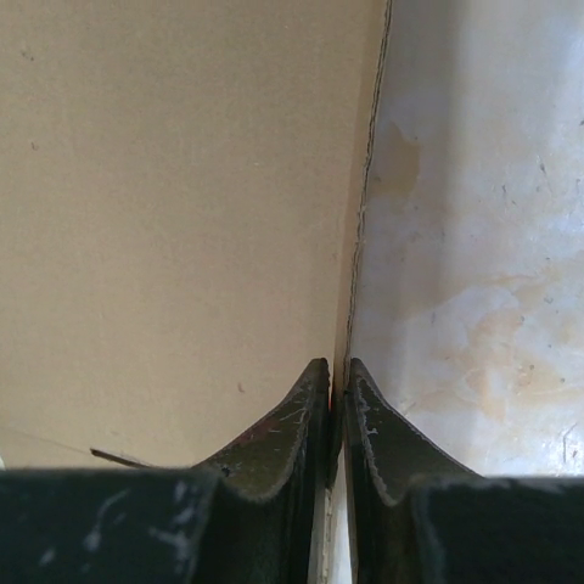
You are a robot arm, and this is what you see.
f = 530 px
Operator: How far apart sideways are the gripper tips and the cardboard seen at (x=101, y=155), and in what direction? Answer in mm. No need to be exact. Just the number. Positive means right.
Robot: -77
Operator: Forward distance along the approach axis, fingertips to the cardboard seen at (x=101, y=155)? Answer in mm. No need to be exact. Just the number.
Robot: 64
